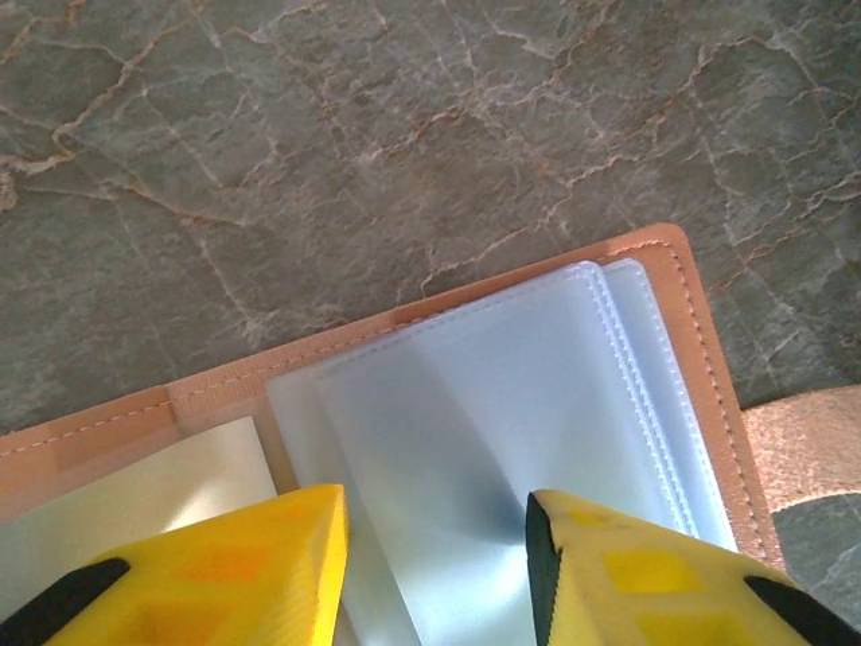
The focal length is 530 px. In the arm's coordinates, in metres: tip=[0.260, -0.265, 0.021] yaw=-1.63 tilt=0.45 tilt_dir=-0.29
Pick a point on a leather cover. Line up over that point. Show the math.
Leather cover: pixel (49, 458)
Where the gripper would land: (427, 507)
Offset right in the picture: about -0.072 m
Offset up in the picture: about 0.011 m
Picture right, in the arm's axes = (cos(yaw), sin(yaw)) = (cos(-1.63), sin(-1.63)) = (-0.059, -0.998)
Picture up, in the arm's axes = (-sin(yaw), cos(yaw)) = (0.998, -0.059)
Move = offset right * picture right + offset up * picture up = -0.072 * (-0.059, -0.998) + 0.011 * (0.998, -0.059) = (0.015, 0.071) m
Goal = tip + move = (0.260, -0.265) + (0.015, 0.071) = (0.275, -0.194) m
Distance to move = sqrt(0.015^2 + 0.071^2) = 0.073 m
Lined up already (within 0.02 m)? 0.073 >= 0.02, so no
